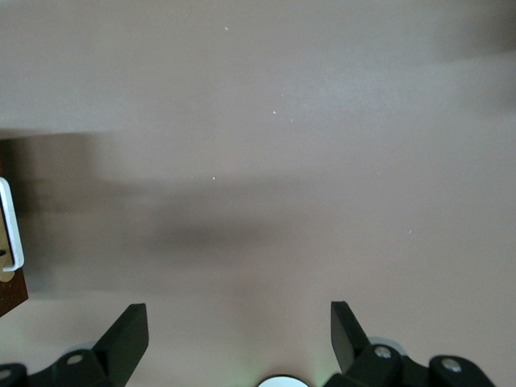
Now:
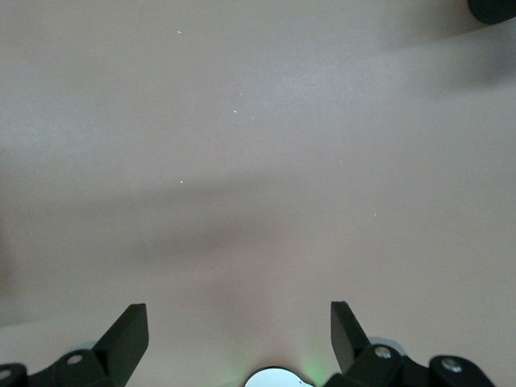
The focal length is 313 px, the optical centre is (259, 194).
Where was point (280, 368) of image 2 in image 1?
[292, 377]
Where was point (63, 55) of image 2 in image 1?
[112, 44]
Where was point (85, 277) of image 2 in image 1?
[110, 262]
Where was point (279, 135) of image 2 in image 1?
[317, 140]
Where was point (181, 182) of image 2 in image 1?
[213, 179]
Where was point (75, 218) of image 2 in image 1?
[107, 203]
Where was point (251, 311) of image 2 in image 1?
[269, 316]
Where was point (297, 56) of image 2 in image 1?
[344, 61]
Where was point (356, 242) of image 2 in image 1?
[387, 258]
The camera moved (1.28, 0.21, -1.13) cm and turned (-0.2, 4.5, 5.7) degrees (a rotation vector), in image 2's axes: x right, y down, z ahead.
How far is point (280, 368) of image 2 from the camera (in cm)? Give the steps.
In image 1: (292, 377)
Lens distortion: small
With the camera's turn undone = (292, 377) rotated by (0.2, -4.5, -5.7) degrees = (285, 371)
Parallax in x = 285 - 280 = 5 px, too small to triangulate
Depth ≈ 71.1 cm
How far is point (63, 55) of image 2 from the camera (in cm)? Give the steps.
In image 1: (112, 44)
Lens distortion: small
With the camera's turn undone = (112, 44) rotated by (0.2, -4.5, -5.7) degrees = (65, 53)
Parallax in x = 65 - 63 = 2 px, too small to triangulate
Depth ≈ 57.1 cm
